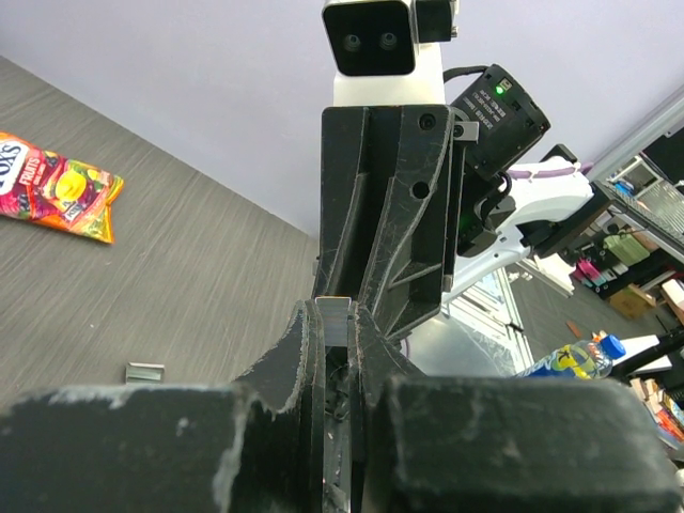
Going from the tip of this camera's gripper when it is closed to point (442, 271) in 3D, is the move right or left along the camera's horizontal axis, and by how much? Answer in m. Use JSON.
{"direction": "right", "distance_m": 0.054}

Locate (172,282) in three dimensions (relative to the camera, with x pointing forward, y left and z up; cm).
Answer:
(57.9, 23.6, -3.3)

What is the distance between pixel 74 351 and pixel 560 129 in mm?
782

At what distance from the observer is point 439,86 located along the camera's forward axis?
0.21 metres

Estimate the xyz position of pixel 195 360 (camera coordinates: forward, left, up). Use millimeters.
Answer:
(526, 186, -128)

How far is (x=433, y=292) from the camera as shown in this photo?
0.21m

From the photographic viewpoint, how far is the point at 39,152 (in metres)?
0.54

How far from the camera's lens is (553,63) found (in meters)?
0.65

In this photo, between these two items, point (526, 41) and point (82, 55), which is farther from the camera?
point (82, 55)

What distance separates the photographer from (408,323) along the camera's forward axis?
0.19m

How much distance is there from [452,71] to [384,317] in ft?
0.66

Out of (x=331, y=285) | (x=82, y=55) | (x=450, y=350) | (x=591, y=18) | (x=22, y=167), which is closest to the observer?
(x=331, y=285)

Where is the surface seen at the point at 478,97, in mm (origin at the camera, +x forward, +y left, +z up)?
(264, -85, 102)

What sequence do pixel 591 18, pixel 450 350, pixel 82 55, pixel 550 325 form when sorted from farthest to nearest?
pixel 550 325
pixel 450 350
pixel 82 55
pixel 591 18

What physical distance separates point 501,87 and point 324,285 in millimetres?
181

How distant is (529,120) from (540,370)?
2.121 ft

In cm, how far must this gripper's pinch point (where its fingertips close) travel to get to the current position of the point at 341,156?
8.4

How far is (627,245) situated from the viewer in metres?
4.27

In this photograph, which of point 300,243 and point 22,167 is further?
point 300,243

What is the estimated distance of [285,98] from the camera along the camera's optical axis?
28.25 inches

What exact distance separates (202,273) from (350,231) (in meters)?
0.48

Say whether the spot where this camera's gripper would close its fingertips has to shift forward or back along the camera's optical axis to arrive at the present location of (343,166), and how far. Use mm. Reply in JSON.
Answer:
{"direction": "forward", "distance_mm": 49}

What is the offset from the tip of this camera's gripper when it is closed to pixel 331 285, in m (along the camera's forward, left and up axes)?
(0.022, 0.001, 0.007)

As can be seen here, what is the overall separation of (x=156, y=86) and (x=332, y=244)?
681 millimetres

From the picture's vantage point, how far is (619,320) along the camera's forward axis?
406.8 centimetres

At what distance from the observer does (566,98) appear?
681 mm

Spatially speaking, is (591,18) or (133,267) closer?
(133,267)
